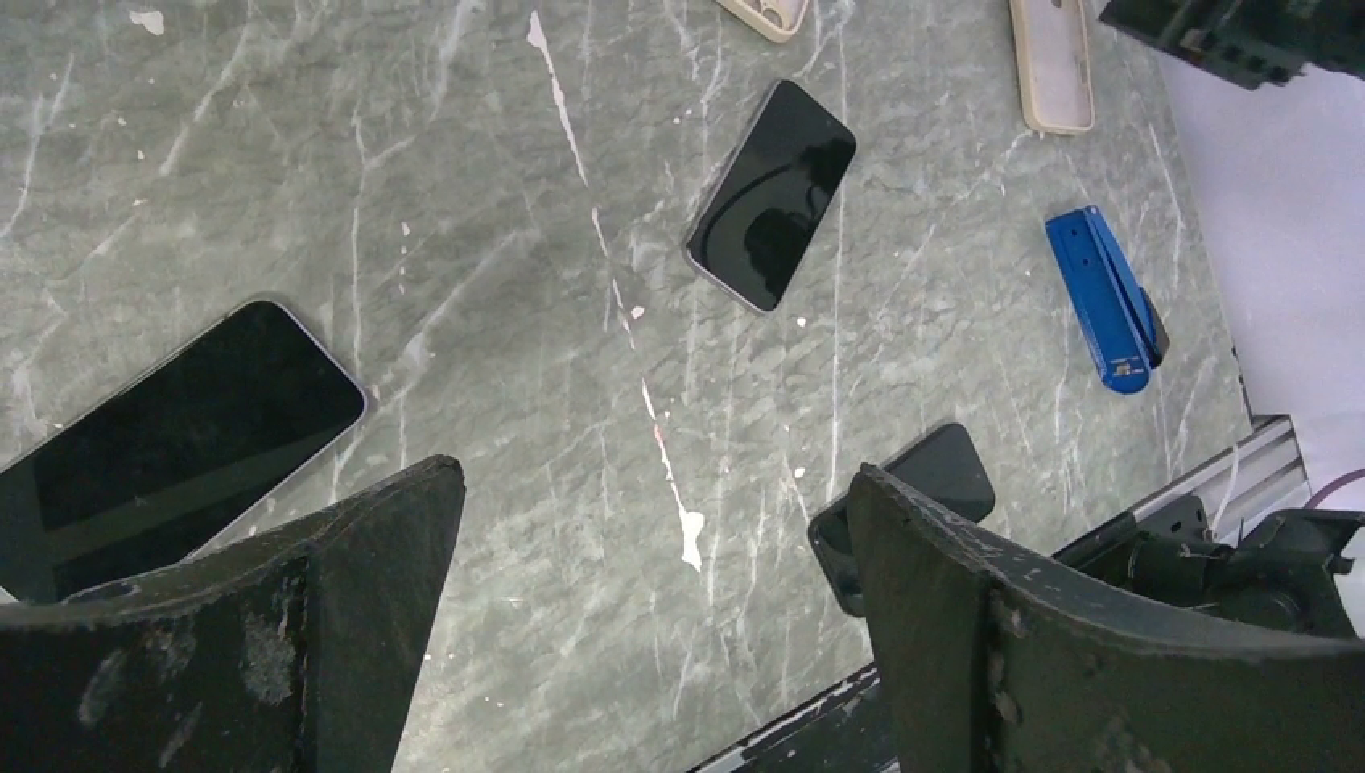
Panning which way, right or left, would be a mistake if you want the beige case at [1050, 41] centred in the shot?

left

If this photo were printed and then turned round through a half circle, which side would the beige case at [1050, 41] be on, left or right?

left

